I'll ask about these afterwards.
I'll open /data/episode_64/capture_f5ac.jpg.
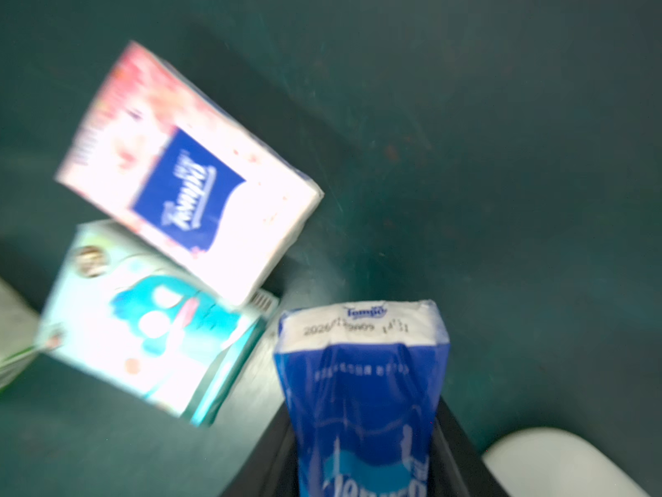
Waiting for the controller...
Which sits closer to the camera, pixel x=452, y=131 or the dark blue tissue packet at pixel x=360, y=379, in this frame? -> dark blue tissue packet at pixel x=360, y=379
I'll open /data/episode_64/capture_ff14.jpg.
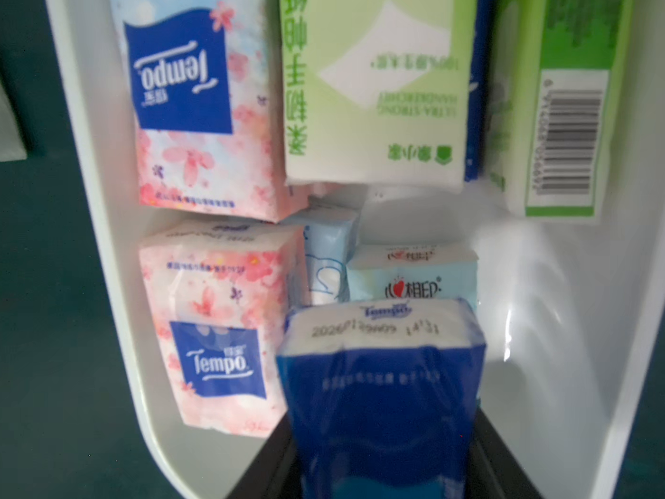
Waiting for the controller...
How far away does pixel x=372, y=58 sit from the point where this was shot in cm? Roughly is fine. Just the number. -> 8
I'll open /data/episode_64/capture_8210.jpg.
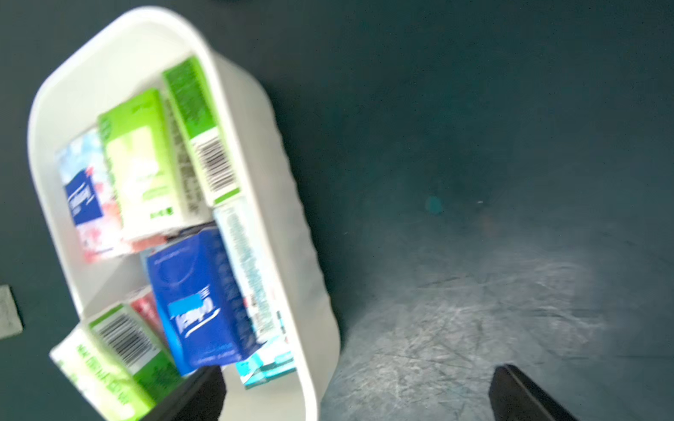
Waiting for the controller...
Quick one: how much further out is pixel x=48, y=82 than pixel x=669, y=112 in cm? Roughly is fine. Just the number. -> 6
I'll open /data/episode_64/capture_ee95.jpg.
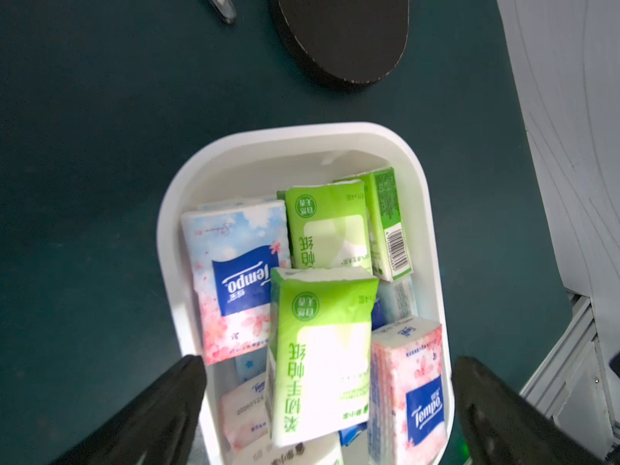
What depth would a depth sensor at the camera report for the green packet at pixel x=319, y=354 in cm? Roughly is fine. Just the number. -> 12
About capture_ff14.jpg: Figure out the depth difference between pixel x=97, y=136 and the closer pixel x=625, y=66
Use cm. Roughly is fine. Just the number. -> 3
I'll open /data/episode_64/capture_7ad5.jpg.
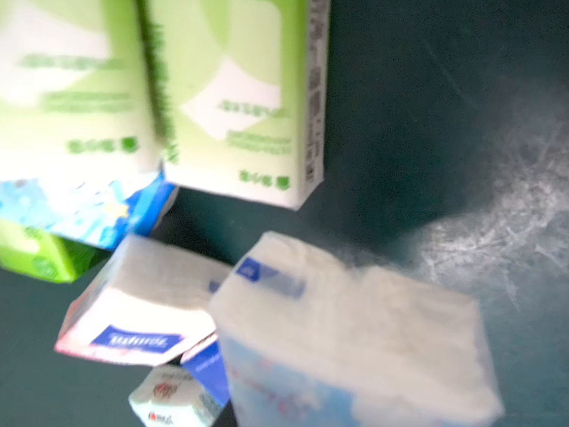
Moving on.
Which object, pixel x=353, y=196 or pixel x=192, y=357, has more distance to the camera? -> pixel x=192, y=357
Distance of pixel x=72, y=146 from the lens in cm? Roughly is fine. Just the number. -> 10
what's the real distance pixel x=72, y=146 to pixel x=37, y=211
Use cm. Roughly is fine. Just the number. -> 5
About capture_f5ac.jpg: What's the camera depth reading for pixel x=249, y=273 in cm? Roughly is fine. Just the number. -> 11
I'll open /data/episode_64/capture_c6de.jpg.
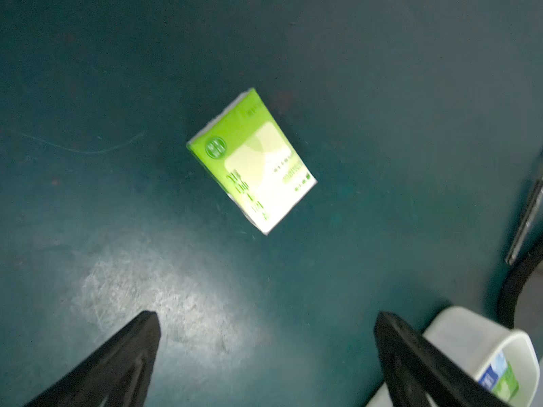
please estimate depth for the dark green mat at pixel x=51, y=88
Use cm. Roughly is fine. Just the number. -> 12
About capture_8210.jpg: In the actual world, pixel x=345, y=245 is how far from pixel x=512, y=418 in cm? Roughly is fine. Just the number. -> 13
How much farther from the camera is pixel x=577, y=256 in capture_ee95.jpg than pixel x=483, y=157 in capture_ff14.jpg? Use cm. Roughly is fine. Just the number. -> 26
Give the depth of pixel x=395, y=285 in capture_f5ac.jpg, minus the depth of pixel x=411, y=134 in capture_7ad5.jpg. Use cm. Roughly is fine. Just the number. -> 3
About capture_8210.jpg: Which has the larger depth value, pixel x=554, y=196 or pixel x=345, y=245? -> pixel x=345, y=245
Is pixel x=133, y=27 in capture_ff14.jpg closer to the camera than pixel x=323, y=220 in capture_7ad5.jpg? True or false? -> true
